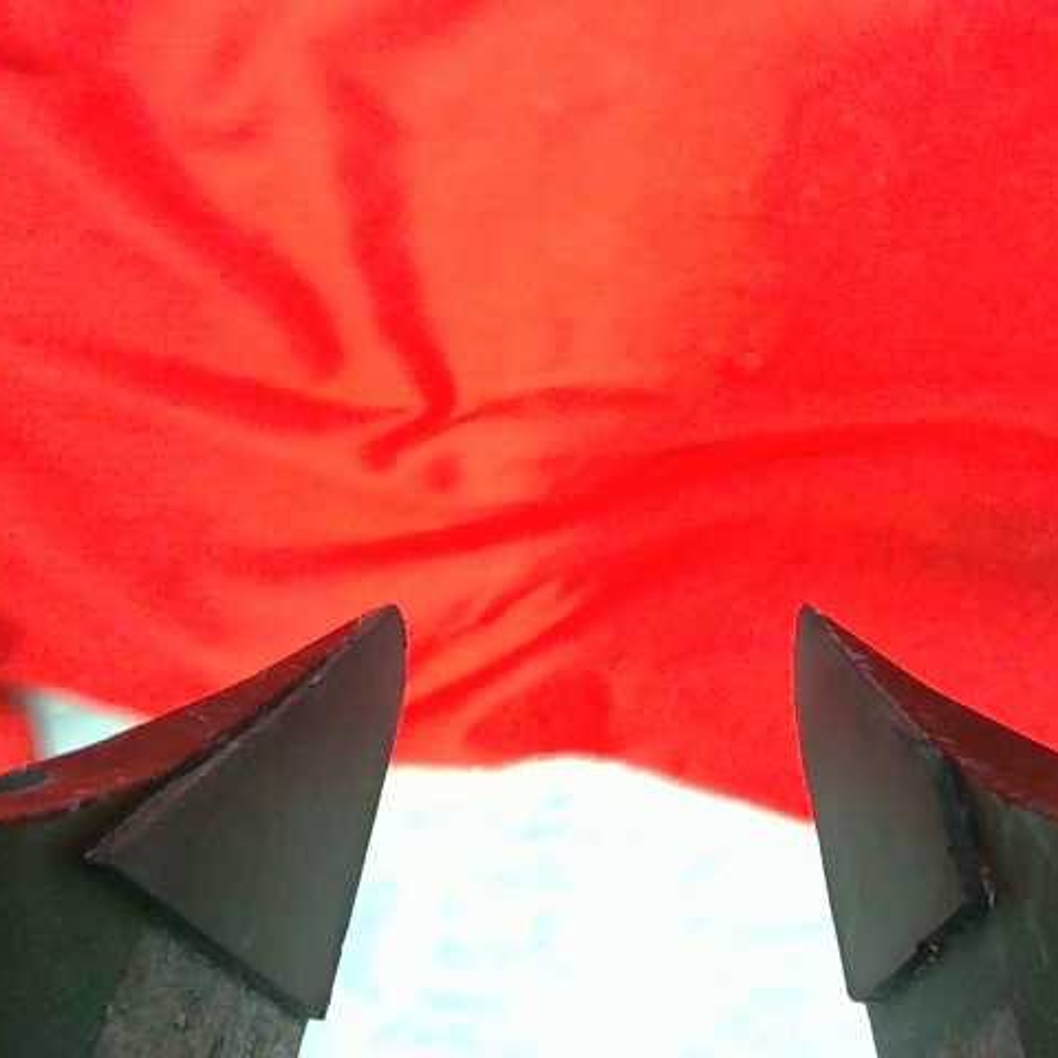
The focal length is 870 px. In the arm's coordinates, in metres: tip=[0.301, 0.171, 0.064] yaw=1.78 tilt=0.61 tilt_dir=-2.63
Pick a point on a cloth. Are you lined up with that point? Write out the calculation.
Cloth: at (591, 331)
Spot straight below the gripper: (650, 537)
Offset right in the image ≈ -0.013 m
Offset up in the image ≈ 0.046 m
Image right, in the arm's axes = (cos(yaw), sin(yaw)) = (cos(1.78), sin(1.78)) = (-0.208, 0.978)
Image up, in the arm's axes = (-sin(yaw), cos(yaw)) = (-0.978, -0.208)
Move = offset right · image right + offset up · image up = -0.013 · (-0.208, 0.978) + 0.046 · (-0.978, -0.208) = (-0.042, -0.022) m
Goal = tip + move = (0.301, 0.171) + (-0.042, -0.022) = (0.259, 0.149) m
Distance to move = √((-0.042)² + (-0.022)²) = 0.047 m
Lined up (within 0.02 m)? 0.047 ≥ 0.02, so no
